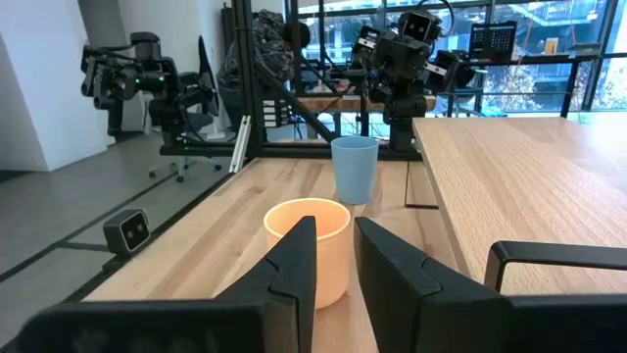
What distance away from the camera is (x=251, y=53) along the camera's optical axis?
742 millimetres

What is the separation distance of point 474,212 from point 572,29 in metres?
4.700

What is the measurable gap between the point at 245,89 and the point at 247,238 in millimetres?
434

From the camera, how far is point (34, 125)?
316.5 cm

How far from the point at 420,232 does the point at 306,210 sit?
0.624 ft

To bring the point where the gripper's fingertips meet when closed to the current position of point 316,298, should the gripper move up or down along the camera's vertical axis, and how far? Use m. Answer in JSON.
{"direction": "down", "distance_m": 0.101}

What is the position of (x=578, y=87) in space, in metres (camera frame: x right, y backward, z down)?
(3.172, -3.763, -1.042)

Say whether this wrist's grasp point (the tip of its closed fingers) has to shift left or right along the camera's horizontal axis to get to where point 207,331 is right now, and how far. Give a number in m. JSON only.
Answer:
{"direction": "left", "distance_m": 0.022}

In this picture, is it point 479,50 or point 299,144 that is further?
point 479,50

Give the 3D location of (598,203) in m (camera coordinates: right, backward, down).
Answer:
(0.179, -0.198, 0.018)

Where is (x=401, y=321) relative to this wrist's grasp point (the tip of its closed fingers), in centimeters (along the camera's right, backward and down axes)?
(0.9, 3.8, 1.4)

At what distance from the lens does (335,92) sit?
1840mm

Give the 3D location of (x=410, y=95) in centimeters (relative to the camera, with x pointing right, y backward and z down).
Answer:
(20.9, -67.4, -16.9)

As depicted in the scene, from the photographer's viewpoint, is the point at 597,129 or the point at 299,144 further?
the point at 299,144

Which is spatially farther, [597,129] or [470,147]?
[597,129]

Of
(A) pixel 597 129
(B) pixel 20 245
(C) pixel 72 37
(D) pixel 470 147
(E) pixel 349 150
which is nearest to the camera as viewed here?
(D) pixel 470 147

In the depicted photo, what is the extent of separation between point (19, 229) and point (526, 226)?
303.3cm

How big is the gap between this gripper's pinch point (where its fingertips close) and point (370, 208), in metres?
0.430

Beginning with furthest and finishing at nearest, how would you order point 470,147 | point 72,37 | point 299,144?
point 72,37 > point 299,144 > point 470,147

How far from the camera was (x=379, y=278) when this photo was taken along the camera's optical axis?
8.3 cm

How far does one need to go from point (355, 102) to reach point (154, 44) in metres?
1.103

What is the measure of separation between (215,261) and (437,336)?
1.276ft

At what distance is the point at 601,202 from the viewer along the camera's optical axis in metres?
0.198

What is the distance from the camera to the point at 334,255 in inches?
11.77

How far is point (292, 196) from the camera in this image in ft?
1.918

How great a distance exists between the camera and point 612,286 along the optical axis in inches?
5.15

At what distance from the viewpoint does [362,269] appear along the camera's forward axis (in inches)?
3.82
